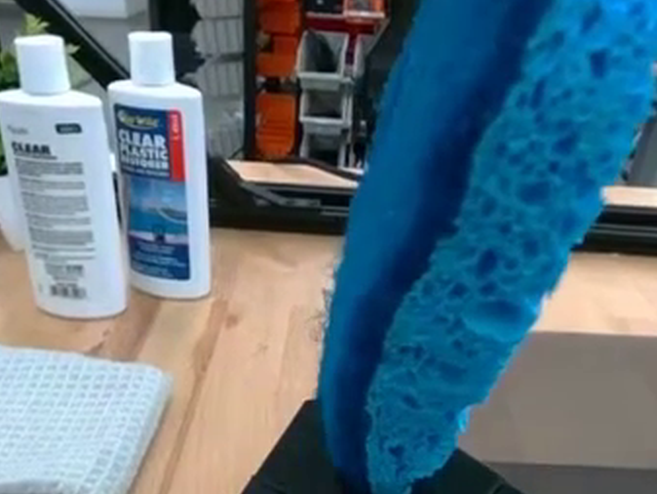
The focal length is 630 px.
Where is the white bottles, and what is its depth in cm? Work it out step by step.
Location: (73, 186)
Edge pixels: (37, 35), (84, 317)
Span in pixels = √((84 - 37)² + (317 - 35)²) = 286 px
True span ≈ 17.8 cm
Distance = focal length × true span / span in pixels = 630 × 17.8 / 286 = 39.2 cm
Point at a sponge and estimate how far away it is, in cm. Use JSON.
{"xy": [498, 223], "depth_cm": 6.2}
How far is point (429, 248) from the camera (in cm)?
6.5
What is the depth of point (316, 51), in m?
2.433
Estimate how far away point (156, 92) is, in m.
0.394
